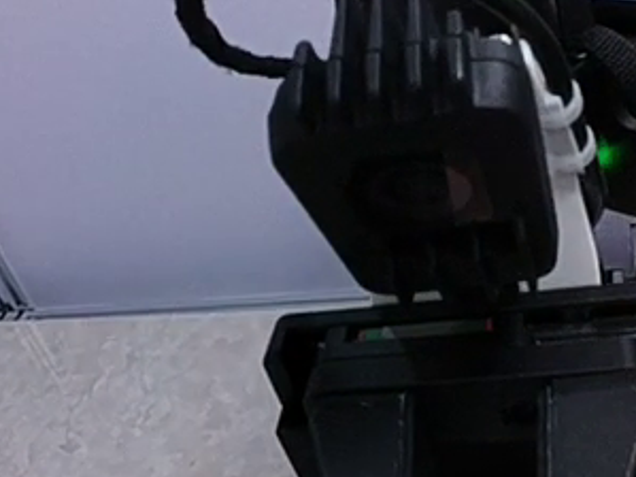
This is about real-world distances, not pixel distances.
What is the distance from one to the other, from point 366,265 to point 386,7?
0.043 meters

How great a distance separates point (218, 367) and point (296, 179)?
0.565 metres

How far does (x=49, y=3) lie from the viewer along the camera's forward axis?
2.165ft

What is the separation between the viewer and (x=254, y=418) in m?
0.582

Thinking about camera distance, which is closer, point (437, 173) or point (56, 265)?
point (437, 173)

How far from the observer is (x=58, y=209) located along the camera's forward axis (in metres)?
0.809

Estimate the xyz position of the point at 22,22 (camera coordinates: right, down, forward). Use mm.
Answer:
(-289, -213, 681)

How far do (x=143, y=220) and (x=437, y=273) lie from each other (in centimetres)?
69.4

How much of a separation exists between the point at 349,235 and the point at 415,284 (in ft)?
0.055

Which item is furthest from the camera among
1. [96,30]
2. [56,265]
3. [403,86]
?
[56,265]

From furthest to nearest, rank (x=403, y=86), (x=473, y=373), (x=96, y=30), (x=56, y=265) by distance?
(x=56, y=265) > (x=96, y=30) > (x=473, y=373) > (x=403, y=86)

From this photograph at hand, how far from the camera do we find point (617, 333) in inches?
5.77

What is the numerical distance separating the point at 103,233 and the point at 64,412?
22.5 centimetres

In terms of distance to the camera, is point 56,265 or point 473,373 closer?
point 473,373

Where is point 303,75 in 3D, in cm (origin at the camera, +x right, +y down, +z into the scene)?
(-0.2, -2.1, 9.5)

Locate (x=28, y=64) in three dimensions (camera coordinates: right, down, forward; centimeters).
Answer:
(-29.0, -17.6, 70.6)

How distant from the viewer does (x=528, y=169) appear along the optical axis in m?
0.099

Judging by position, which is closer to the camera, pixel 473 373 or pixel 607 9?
pixel 473 373

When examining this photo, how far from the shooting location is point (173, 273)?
0.815 meters

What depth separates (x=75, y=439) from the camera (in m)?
0.618

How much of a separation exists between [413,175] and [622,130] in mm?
157

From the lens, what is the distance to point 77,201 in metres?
0.793

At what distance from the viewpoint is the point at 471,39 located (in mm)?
91
